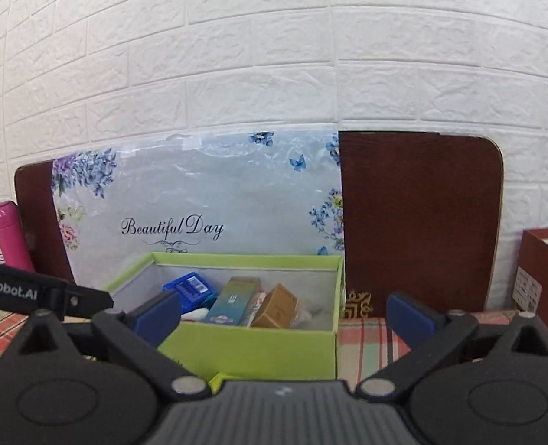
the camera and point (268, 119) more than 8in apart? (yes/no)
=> Yes.
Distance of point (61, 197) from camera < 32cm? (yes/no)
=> No.
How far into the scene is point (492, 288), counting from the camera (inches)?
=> Roughly 15.4in from the viewpoint.
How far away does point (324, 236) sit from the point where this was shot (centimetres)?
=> About 39.6cm from the camera.
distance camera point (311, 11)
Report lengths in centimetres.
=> I'd estimate 34.3cm.
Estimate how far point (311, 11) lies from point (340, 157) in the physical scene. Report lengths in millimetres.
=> About 195mm.
